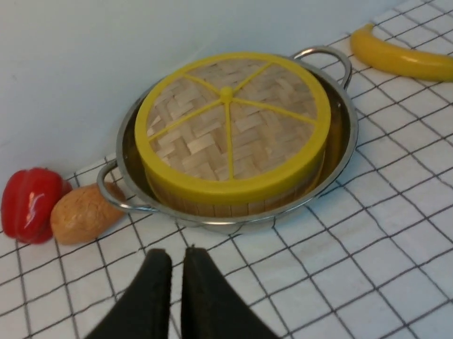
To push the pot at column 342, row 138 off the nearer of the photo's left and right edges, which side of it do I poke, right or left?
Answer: Left.
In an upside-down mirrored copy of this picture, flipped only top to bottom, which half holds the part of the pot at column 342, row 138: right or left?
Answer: Right.
